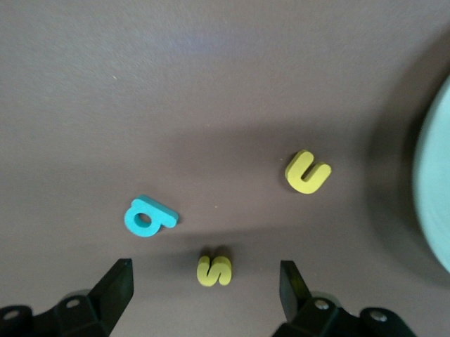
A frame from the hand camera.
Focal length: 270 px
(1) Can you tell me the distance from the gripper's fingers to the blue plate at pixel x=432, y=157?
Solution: Around 14 centimetres to the blue plate at pixel x=432, y=157.
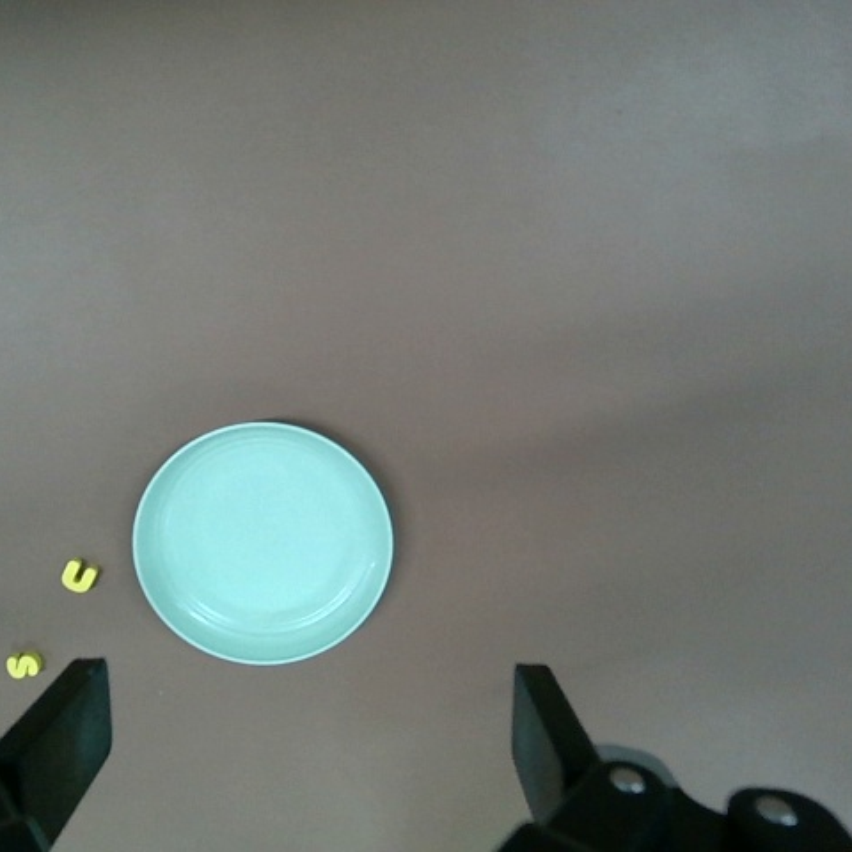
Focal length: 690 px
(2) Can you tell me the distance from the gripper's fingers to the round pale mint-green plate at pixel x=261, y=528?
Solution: Around 39 centimetres to the round pale mint-green plate at pixel x=261, y=528.
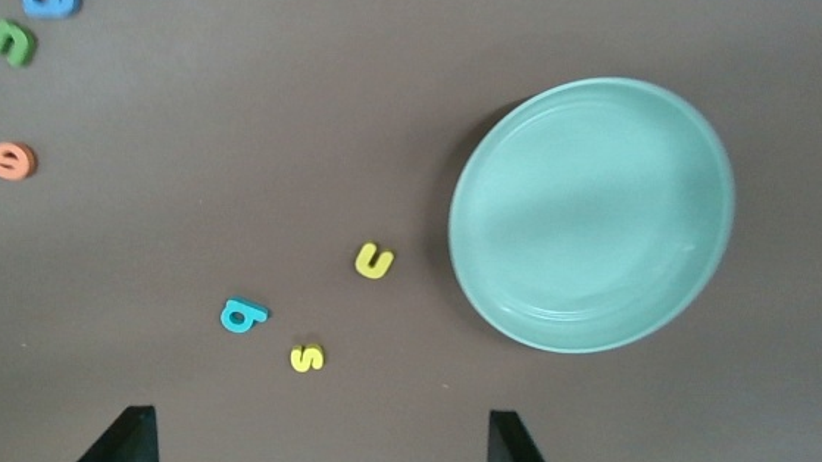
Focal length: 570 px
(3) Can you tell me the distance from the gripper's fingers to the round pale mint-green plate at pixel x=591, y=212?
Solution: Around 31 centimetres to the round pale mint-green plate at pixel x=591, y=212.
